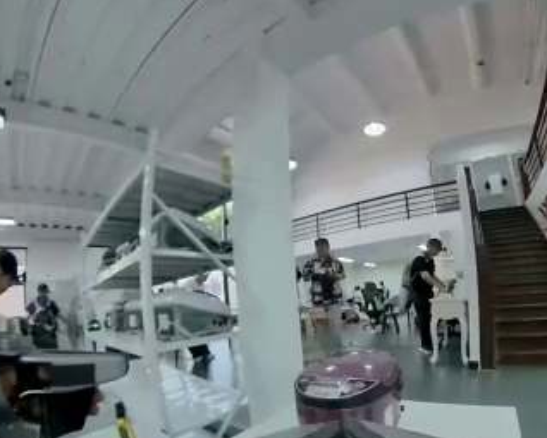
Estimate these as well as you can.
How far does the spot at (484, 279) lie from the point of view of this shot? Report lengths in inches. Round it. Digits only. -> 78
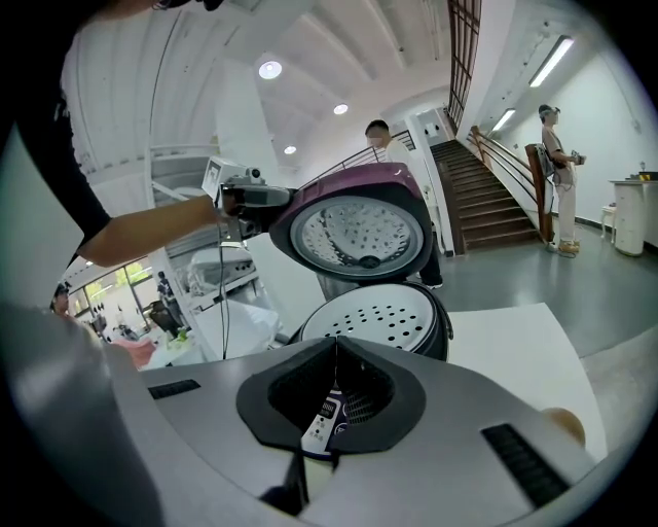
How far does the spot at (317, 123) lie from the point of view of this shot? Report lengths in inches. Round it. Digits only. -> 221
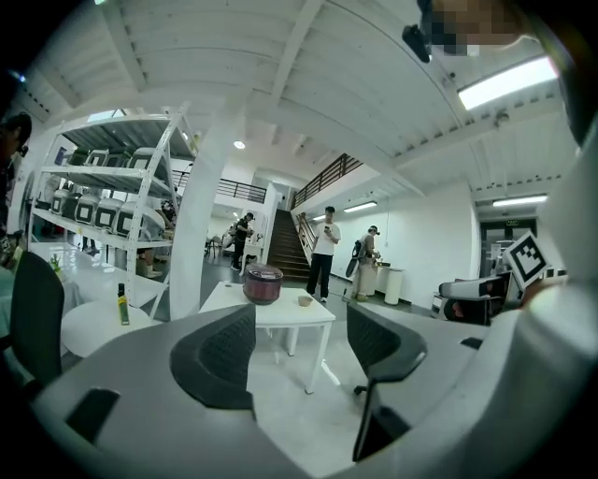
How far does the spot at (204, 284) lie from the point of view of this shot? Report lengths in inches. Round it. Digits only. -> 88
